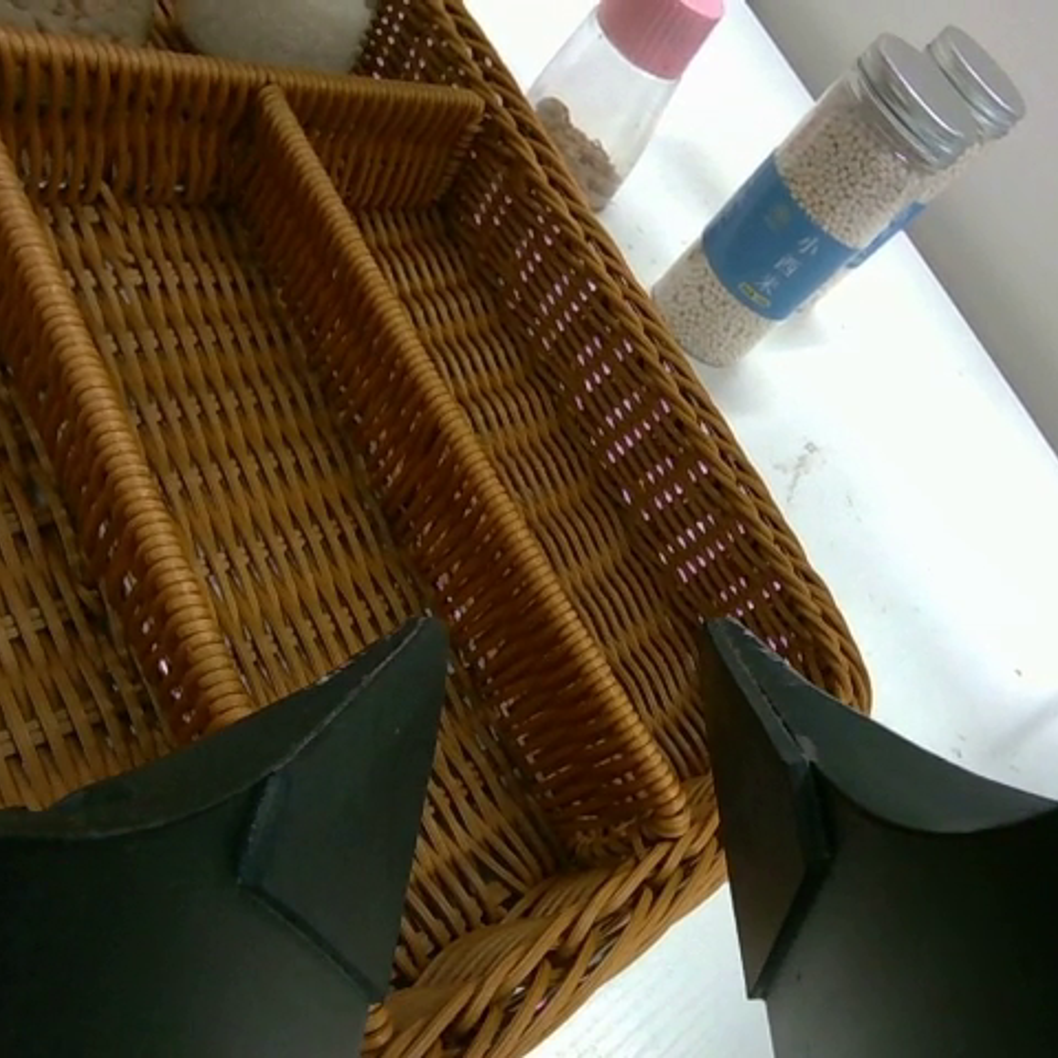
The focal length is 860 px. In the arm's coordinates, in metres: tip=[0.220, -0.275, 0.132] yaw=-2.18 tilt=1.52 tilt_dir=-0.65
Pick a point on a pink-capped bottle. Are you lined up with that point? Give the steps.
Pink-capped bottle: at (600, 98)
Spot straight below the gripper: (349, 812)
Offset right in the image ~ 0.041 m
Offset up in the image ~ 0.313 m
Image right, in the arm's axes = (cos(yaw), sin(yaw)) = (cos(-2.18), sin(-2.18)) = (-0.572, -0.820)
Image up, in the arm's axes = (-sin(yaw), cos(yaw)) = (0.820, -0.572)
Move = offset right * image right + offset up * image up = 0.041 * (-0.572, -0.820) + 0.313 * (0.820, -0.572) = (0.233, -0.213) m
Target = tip + move = (0.220, -0.275) + (0.233, -0.213) = (0.453, -0.488) m
Length of the move = sqrt(0.233**2 + (-0.213)**2) = 0.316 m
Lined up (within 0.02 m)? 0.316 >= 0.02, so no
